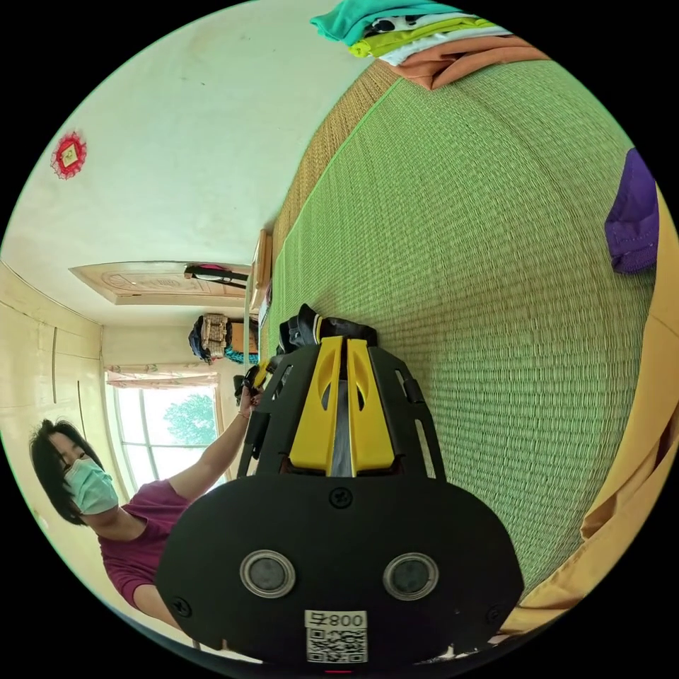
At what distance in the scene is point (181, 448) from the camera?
2.332 metres

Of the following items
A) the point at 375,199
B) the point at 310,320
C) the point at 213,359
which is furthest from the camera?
the point at 213,359

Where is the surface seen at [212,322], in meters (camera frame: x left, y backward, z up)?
(1.432, -1.980, 0.253)

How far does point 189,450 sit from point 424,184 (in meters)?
3.854

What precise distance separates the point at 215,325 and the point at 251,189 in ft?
5.983

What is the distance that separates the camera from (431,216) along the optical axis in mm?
135

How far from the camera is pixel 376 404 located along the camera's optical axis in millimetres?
79

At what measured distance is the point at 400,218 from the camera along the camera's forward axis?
169 millimetres

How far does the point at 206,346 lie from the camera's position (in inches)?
74.79

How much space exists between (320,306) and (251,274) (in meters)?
0.944

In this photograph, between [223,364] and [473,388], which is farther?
[223,364]

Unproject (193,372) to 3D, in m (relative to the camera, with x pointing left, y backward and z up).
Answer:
(2.051, -2.344, -0.387)

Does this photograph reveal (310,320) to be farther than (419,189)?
Yes

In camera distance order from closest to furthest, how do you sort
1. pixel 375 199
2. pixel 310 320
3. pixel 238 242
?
pixel 375 199
pixel 310 320
pixel 238 242

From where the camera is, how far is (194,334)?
1858 mm

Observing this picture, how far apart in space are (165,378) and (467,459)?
3318 millimetres

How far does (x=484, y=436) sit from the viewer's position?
0.100 metres

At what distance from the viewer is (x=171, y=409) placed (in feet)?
7.547

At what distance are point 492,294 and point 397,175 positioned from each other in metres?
0.170

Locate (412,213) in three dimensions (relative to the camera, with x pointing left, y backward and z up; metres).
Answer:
(-0.070, -0.154, 0.123)

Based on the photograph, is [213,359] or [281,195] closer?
[281,195]

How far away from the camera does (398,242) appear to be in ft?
0.571

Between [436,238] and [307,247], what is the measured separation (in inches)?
13.00
